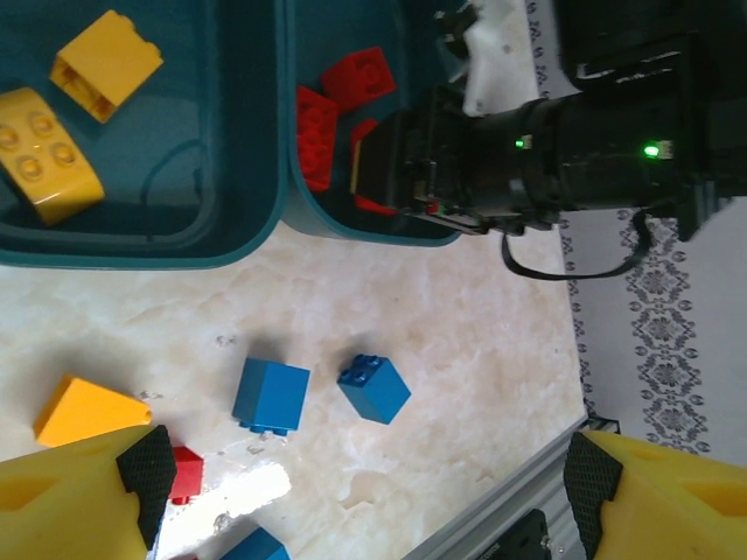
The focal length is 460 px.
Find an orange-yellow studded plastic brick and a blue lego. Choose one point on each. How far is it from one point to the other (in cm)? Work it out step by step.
Orange-yellow studded plastic brick: at (99, 69), depth: about 22.4 cm
Blue lego: at (371, 384), depth: about 32.6 cm
Offset across the image: about 22.3 cm
Depth offset = 32.6 - 22.4 = 10.2 cm
Distance = sqrt(offset across the image^2 + depth offset^2) = sqrt(22.3^2 + 10.2^2) = 24.5 cm
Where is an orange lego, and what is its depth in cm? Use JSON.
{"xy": [82, 411], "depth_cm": 21.6}
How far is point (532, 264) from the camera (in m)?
0.523
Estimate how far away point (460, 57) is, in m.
0.274
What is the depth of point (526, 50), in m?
0.541
